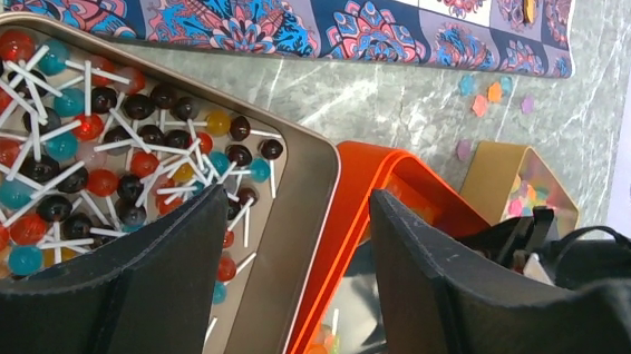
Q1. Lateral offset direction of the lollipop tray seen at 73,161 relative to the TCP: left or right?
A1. left

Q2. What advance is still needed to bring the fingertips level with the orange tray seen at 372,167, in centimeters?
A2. 9.1

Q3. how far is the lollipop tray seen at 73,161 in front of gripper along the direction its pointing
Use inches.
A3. 1.8

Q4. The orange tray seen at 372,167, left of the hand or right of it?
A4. right

